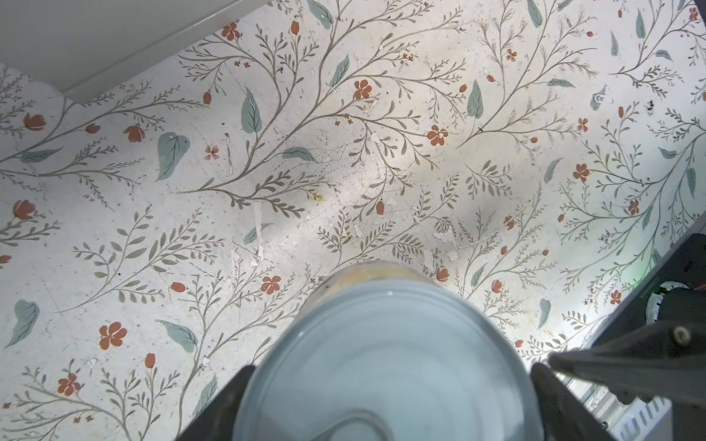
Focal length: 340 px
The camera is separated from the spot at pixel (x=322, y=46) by 27.0 centimeters.
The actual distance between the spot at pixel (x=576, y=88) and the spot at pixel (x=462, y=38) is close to 13.3 centimeters.
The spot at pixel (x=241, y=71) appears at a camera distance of 26.0 centimeters.
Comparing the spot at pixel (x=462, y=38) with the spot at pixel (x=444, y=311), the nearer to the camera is the spot at pixel (x=444, y=311).
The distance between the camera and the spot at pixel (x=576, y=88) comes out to 31.4 centimeters.
